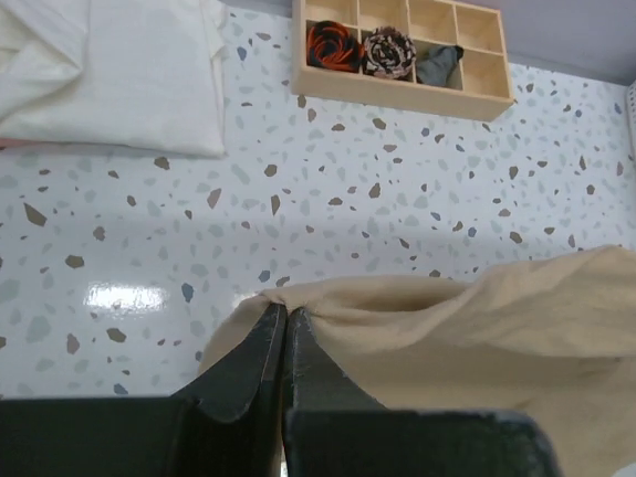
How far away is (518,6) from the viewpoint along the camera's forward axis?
646 mm

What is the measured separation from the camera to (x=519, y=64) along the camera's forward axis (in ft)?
2.318

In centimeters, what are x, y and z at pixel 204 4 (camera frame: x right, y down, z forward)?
(-15.0, -30.8, 56.3)

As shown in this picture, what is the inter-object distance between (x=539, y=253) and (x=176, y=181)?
1.657ft

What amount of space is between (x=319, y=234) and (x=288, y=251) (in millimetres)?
45

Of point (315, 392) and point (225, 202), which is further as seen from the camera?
point (225, 202)

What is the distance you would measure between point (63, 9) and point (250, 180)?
277mm

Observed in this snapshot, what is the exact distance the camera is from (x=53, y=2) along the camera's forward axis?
468mm

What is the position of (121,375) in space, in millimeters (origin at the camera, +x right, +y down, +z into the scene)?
(-204, 143, 440)

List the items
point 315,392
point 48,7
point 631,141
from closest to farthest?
point 315,392, point 48,7, point 631,141

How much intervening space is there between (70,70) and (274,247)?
11.29 inches

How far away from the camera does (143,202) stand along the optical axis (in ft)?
1.614

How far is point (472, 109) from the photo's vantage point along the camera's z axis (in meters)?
0.623

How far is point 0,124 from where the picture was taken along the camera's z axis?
1.383ft

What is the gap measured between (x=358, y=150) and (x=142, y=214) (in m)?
0.288

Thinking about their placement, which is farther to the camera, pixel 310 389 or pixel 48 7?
pixel 48 7

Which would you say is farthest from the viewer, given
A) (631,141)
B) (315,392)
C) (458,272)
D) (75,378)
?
(631,141)

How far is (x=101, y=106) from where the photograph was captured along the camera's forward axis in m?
0.460

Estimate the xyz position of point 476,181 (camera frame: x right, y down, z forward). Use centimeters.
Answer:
(22.7, -8.2, 62.1)

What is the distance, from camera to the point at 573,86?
2.376 feet

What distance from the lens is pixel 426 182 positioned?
0.599m

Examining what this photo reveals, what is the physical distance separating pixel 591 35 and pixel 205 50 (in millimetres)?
617

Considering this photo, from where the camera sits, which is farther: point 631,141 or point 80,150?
point 631,141
